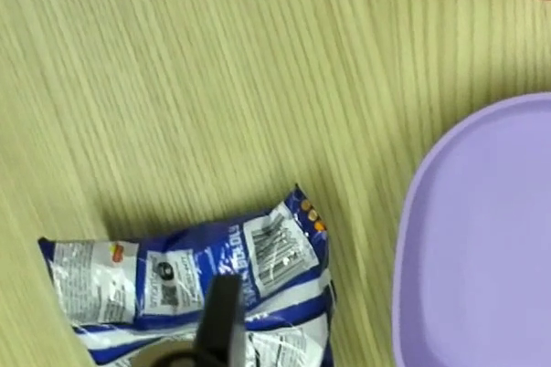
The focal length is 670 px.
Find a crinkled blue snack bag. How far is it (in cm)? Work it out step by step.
Pixel: (128, 281)
Endpoints: (57, 293), (327, 238)
Size in pixels = sqrt((327 - 57)^2 + (293 - 238)^2) = 276 px
True size ≈ 13.4 cm
Distance = focal length * true size / size in pixels = 670 * 13.4 / 276 = 32.5 cm
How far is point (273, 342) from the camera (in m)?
0.324
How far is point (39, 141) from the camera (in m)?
0.344
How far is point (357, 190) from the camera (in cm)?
33.9
